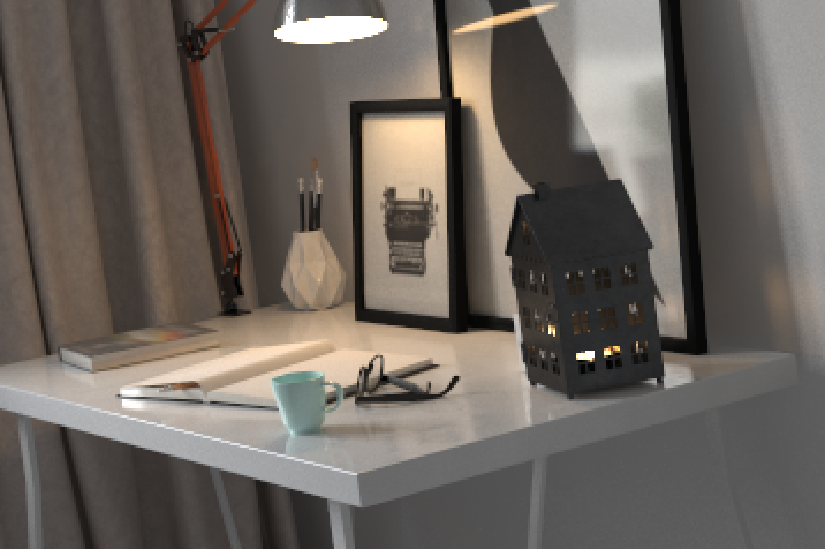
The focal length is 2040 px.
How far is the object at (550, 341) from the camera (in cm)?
257.5
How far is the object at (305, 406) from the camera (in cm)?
240.5
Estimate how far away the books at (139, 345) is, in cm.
310.2
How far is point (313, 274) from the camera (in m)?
3.26
